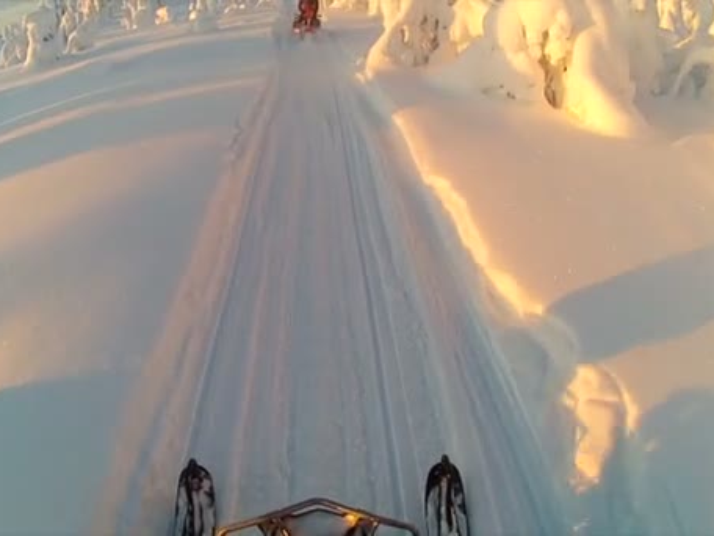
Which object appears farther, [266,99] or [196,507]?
[266,99]

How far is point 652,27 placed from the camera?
12.8 m

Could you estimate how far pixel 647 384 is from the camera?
5.26m

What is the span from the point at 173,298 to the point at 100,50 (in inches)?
601

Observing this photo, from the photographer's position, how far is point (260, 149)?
10.4 metres

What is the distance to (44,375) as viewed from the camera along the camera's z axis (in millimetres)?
5455

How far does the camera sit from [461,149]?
1019cm

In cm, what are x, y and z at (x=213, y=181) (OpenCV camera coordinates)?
(-145, -88, 909)

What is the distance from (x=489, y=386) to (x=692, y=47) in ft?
30.8

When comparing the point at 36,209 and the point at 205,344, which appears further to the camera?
the point at 36,209

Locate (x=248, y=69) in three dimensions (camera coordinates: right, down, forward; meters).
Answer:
(-1.89, -3.43, 15.63)

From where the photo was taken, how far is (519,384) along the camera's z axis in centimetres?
541

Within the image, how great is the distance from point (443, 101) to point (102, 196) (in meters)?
5.91

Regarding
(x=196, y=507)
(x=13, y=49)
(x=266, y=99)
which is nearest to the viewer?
(x=196, y=507)

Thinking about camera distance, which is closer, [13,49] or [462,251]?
[462,251]

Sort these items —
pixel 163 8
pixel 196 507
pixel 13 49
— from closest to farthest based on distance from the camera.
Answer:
pixel 196 507 < pixel 13 49 < pixel 163 8

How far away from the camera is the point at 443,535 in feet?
13.4

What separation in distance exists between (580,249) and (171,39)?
1539cm

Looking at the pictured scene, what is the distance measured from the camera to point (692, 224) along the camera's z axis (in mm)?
7752

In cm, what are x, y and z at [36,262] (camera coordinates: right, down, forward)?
(-261, -4, 727)

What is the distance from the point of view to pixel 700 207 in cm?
818

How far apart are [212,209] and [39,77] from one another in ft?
36.7

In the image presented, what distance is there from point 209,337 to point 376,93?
8.19 m
